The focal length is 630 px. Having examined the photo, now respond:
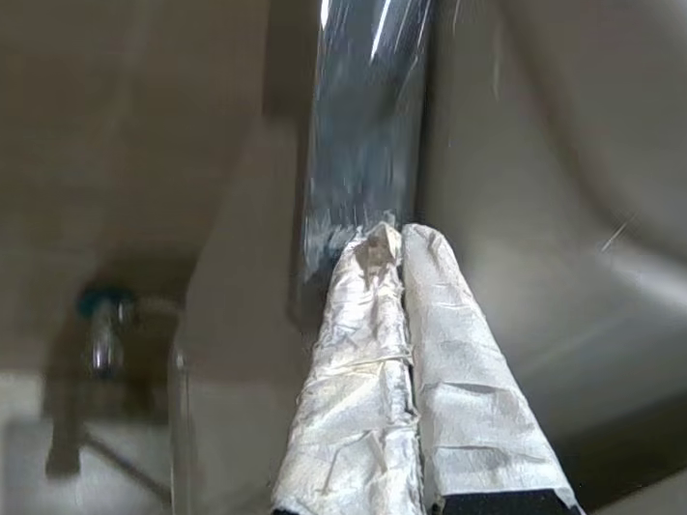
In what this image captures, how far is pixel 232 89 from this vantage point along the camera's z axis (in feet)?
1.27

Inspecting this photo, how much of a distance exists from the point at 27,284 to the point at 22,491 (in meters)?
0.26

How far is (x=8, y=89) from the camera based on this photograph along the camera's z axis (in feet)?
1.20

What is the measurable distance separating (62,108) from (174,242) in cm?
15.9

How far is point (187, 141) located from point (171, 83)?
0.169 ft

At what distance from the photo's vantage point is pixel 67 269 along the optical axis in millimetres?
532

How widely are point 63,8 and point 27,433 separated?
531mm

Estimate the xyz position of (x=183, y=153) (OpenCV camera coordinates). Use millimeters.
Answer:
(-110, -71, 429)

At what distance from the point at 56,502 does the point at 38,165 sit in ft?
1.36

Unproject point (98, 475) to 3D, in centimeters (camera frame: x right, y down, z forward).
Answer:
(-27.7, 24.7, 68.7)

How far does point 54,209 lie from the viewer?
0.46 m

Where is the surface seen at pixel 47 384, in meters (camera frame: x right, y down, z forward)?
(-0.352, 0.151, 0.730)

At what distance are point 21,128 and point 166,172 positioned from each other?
0.10 metres

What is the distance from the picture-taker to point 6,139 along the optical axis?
0.40 meters

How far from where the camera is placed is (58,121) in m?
0.39

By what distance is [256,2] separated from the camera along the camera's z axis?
0.34m

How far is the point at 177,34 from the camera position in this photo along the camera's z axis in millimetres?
349

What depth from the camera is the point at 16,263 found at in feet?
1.69
